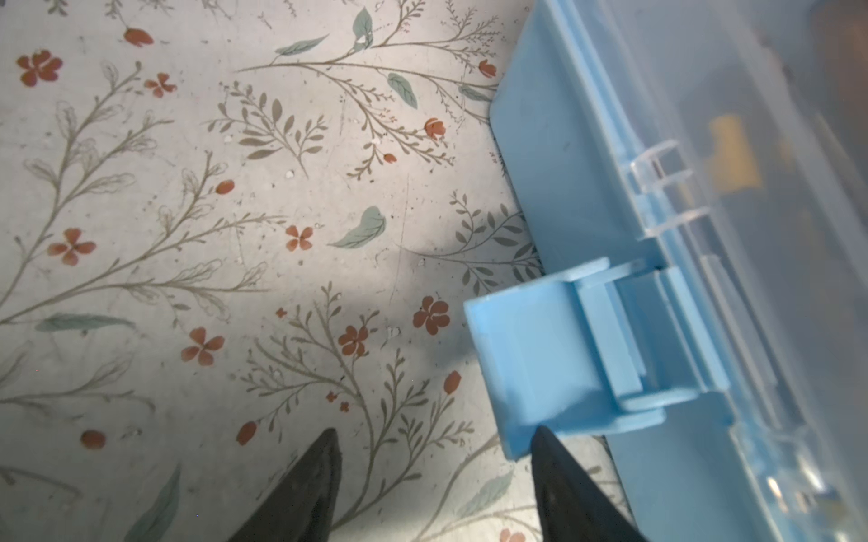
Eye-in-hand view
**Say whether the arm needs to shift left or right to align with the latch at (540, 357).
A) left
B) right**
B

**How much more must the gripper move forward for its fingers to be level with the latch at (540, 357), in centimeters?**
1.3 cm

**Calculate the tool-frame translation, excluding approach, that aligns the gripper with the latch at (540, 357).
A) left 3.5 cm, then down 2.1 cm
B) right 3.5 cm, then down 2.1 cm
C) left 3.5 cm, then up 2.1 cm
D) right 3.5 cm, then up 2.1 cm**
D

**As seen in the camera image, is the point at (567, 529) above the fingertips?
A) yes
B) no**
B

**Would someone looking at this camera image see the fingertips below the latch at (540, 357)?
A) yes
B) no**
A

